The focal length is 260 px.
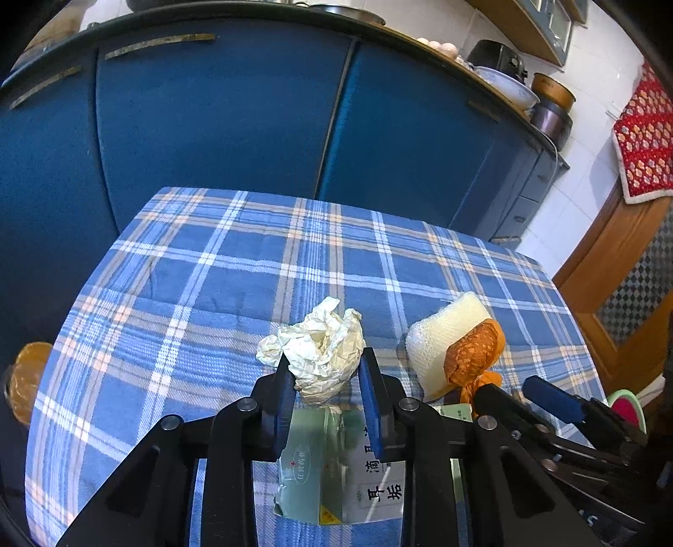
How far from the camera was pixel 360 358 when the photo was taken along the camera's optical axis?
11.1 cm

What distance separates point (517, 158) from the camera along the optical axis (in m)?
0.612

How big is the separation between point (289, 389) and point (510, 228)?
49.69 inches

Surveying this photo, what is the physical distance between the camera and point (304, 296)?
0.184m

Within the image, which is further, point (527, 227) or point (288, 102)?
point (527, 227)

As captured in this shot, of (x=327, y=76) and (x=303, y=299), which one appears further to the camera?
(x=327, y=76)

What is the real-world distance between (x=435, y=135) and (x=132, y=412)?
2.062 feet

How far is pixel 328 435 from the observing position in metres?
0.101

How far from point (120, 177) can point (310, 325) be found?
395mm

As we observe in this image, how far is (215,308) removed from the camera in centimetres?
16.1

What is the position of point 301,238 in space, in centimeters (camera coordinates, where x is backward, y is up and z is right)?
(-22.7, 4.3, -2.6)

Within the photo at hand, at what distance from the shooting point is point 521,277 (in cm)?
27.8

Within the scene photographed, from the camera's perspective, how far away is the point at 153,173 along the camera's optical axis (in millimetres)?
299

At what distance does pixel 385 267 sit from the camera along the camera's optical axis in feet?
0.736

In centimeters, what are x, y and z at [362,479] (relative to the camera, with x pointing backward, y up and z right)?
(-8.9, -8.3, 1.4)

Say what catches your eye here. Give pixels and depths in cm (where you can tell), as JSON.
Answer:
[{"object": "pale yellow sponge", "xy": [450, 328], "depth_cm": 16.0}, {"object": "blue plaid tablecloth", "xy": [236, 269], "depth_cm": 18.8}, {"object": "wooden door", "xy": [622, 286]}, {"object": "flattened green medicine box", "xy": [336, 467], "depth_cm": 9.2}, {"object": "crumpled white paper ball", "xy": [321, 349], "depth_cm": 10.2}, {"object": "orange wrapper", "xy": [475, 353], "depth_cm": 11.5}]

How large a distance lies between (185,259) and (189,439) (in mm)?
157
